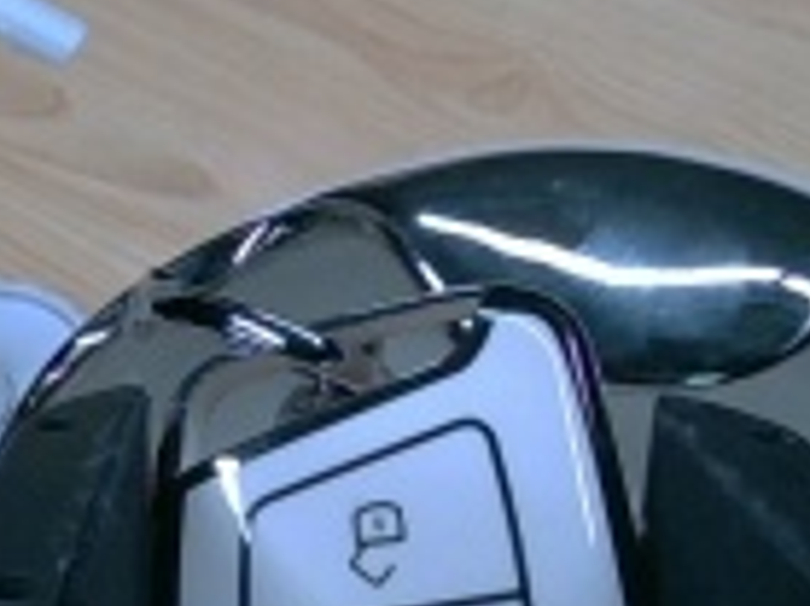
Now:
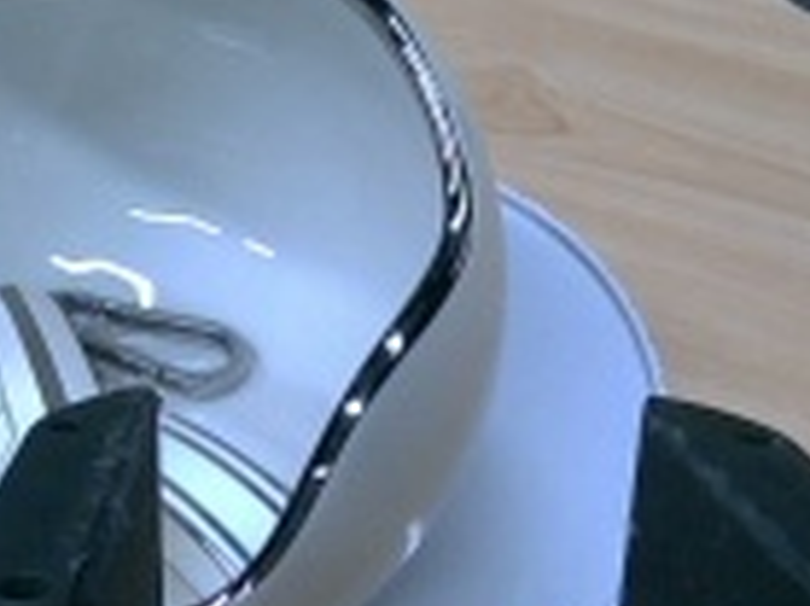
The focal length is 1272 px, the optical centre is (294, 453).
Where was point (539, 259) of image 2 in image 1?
out of view
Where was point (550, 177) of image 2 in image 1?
out of view
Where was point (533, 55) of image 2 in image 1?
out of view
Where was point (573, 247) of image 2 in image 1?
out of view
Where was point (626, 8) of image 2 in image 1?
out of view
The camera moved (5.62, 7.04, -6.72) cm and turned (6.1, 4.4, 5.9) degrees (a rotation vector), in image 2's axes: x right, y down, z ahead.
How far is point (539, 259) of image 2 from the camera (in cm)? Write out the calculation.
In image 1: out of view, so can't triangulate
Depth by eye ≈ 27.2 cm
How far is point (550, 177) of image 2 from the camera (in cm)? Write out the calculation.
In image 1: out of view, so can't triangulate
Depth by eye ≈ 30.5 cm
